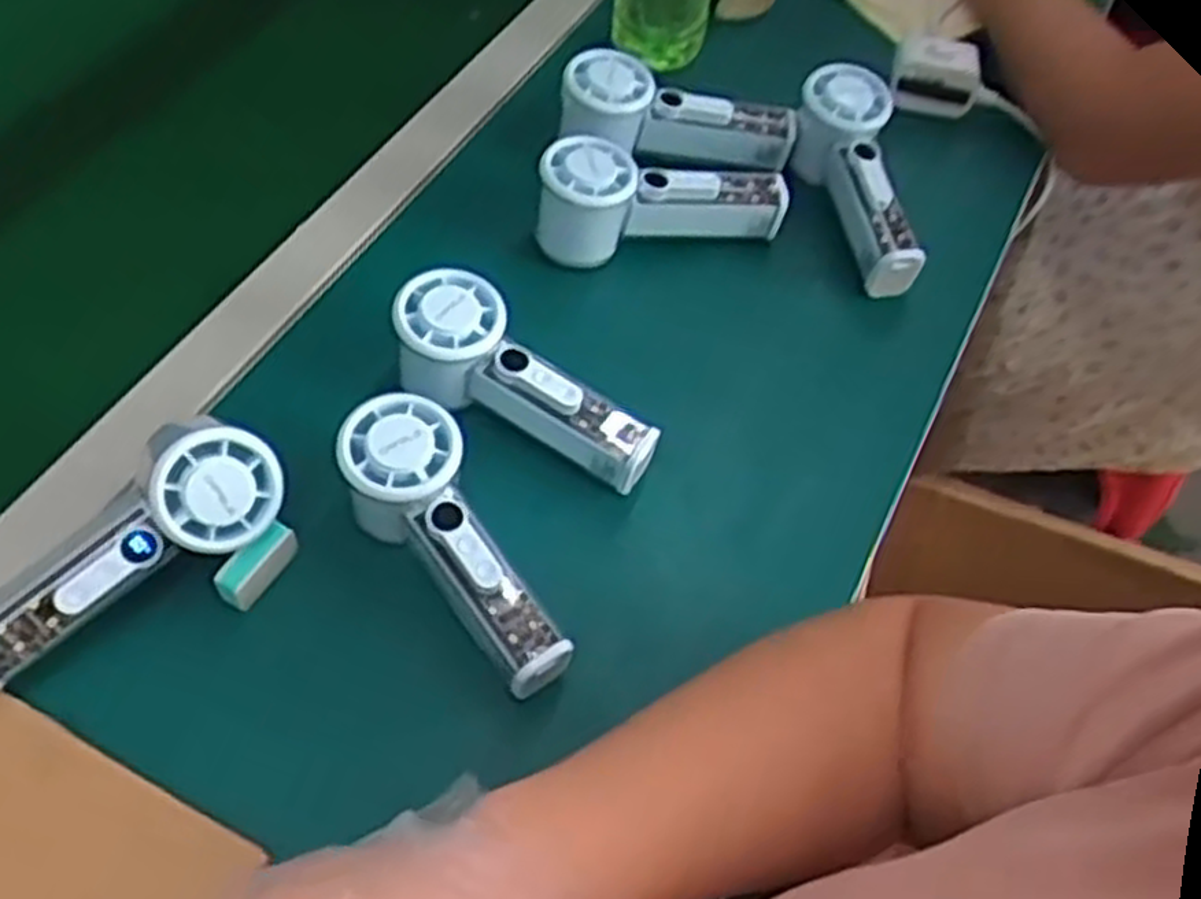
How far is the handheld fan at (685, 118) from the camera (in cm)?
68.6
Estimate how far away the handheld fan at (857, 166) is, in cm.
67.5
